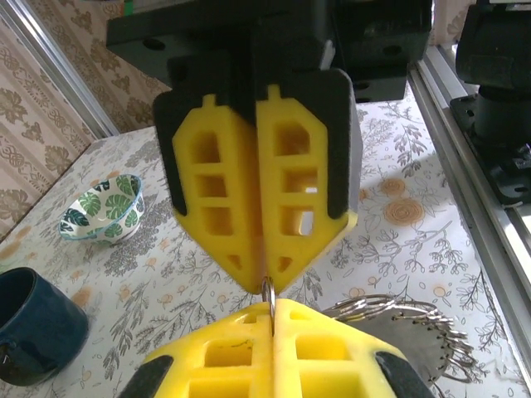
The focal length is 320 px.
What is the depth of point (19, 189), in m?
0.62
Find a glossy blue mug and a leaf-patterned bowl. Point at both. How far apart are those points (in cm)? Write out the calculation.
Glossy blue mug: at (43, 325), depth: about 30.0 cm
Leaf-patterned bowl: at (105, 215), depth: about 48.3 cm
Gap across the image: about 10.0 cm
Depth gap = 48.3 - 30.0 = 18.3 cm
Distance = sqrt(gap across the image^2 + depth gap^2) = sqrt(10.0^2 + 18.3^2) = 20.9 cm
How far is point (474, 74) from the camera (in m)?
0.30
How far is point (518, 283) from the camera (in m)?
0.26
